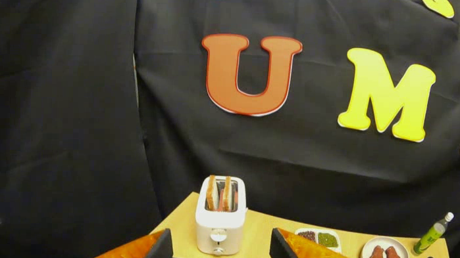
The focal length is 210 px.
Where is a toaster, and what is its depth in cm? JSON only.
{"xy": [220, 222], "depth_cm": 41.0}
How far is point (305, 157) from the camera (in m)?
0.633
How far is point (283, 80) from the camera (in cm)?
57.8
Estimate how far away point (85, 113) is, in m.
0.578
